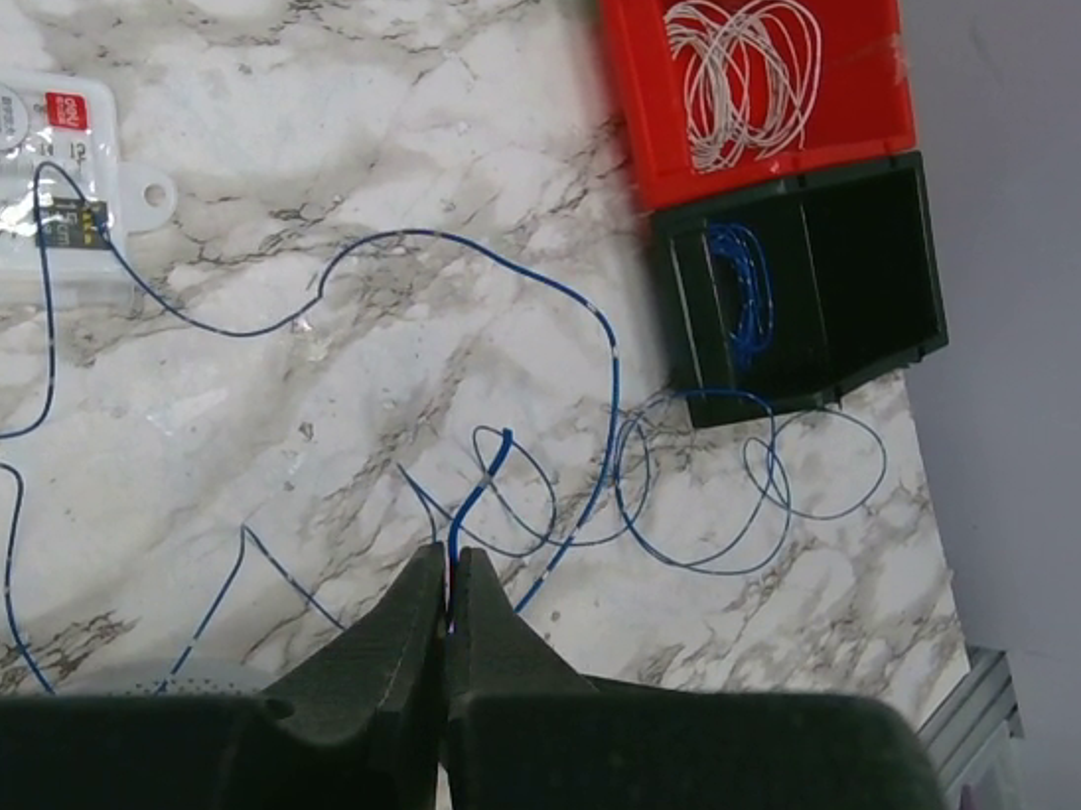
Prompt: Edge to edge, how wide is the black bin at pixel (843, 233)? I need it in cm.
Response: ~11.8 centimetres

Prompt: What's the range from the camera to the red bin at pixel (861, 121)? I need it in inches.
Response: ~18.4 inches

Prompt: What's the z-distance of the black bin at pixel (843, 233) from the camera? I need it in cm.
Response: ~50.0 centimetres

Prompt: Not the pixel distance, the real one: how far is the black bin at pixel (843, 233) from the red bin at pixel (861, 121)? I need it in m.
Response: ~0.068 metres

